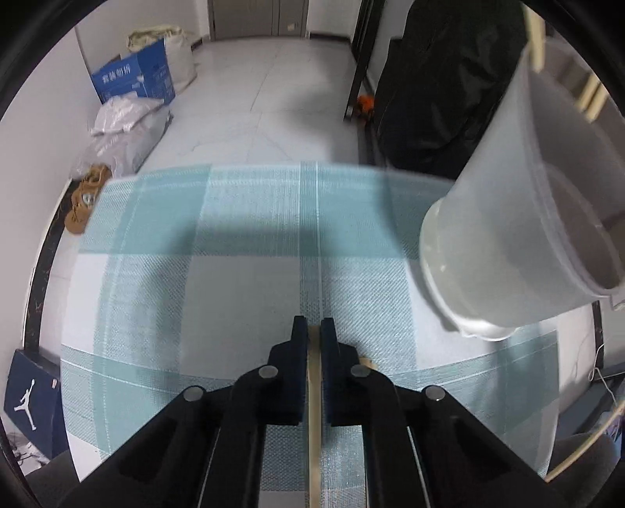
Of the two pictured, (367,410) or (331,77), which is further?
(331,77)

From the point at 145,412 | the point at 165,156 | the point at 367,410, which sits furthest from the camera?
the point at 165,156

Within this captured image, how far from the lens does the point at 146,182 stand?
160 millimetres

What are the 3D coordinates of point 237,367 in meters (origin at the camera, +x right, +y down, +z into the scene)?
(-0.041, 0.055, 0.121)

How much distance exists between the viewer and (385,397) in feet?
0.21

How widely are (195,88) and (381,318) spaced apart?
1.38m

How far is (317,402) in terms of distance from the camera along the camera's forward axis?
11.4 centimetres

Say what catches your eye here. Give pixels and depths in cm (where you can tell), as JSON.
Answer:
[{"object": "black coat", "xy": [441, 78]}, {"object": "wooden chopstick", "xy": [314, 410], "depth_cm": 11.2}, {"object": "blue box", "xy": [136, 78]}]

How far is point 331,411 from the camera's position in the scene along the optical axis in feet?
0.21

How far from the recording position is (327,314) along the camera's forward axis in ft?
0.45

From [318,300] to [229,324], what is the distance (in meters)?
0.05

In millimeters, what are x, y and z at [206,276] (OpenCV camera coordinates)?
(-66, 6, 139)

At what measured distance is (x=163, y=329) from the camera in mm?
123

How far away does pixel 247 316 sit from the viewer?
13.3cm

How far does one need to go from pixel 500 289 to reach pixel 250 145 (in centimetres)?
82.8

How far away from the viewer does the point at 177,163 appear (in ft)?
2.23

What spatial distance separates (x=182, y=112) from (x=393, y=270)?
1137 mm

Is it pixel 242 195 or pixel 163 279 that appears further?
pixel 242 195
